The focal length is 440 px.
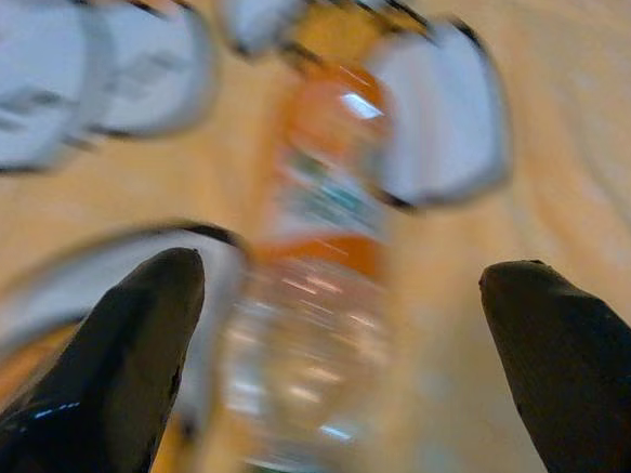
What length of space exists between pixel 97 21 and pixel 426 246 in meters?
0.281

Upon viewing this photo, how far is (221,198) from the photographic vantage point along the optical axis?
21.2cm

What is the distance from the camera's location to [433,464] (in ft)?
0.508

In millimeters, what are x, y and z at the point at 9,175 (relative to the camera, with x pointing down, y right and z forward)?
(-33, -168, 235)

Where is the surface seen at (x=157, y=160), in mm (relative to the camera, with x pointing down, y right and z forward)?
(-40, -84, 230)

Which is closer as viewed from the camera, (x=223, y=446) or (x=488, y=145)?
(x=223, y=446)

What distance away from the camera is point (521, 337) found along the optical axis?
3.32 inches

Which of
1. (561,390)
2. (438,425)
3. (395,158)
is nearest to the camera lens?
(561,390)

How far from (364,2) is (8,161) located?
0.774ft

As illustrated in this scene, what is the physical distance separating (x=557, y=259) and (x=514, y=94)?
9.7cm

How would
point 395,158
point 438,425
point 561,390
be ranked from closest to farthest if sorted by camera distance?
1. point 561,390
2. point 438,425
3. point 395,158

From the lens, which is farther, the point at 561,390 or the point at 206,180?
the point at 206,180

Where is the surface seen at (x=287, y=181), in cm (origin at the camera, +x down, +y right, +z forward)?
(-2.5, -1.3, 19.7)

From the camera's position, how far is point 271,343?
174 millimetres

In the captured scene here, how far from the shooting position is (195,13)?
298 millimetres

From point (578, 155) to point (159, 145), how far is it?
0.214 meters

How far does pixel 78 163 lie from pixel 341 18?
18.0 cm

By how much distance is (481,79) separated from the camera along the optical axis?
0.237 m

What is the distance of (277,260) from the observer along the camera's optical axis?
7.23 inches

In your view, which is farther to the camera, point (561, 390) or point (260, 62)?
point (260, 62)

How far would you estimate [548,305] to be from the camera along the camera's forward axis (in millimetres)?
78

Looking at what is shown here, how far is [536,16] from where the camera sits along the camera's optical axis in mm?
265

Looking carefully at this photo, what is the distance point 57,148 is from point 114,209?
0.064m
